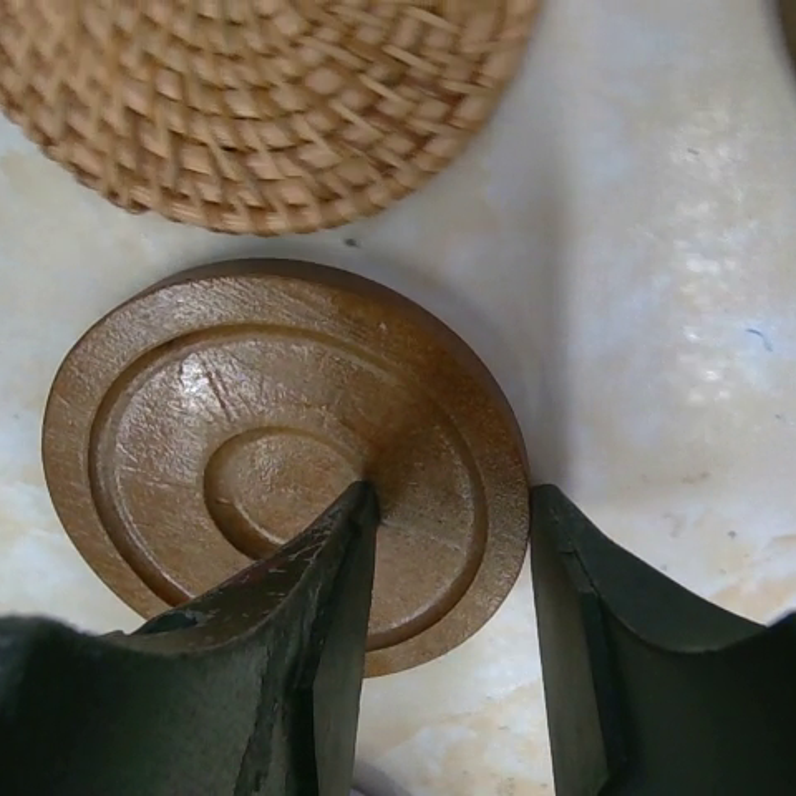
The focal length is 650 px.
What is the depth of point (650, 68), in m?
0.109
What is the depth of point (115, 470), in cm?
14.7
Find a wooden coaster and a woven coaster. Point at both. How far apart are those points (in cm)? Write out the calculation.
Wooden coaster: pixel (254, 385), depth ≈ 13.5 cm
Woven coaster: pixel (266, 116), depth ≈ 11.3 cm
Difference across the image ≈ 4.7 cm
Depth difference = 13.5 − 11.3 = 2.2 cm
Straight-line distance = √(difference across the image² + depth difference²) = √(4.7² + 2.2²) = 5.2 cm
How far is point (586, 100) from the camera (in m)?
0.112
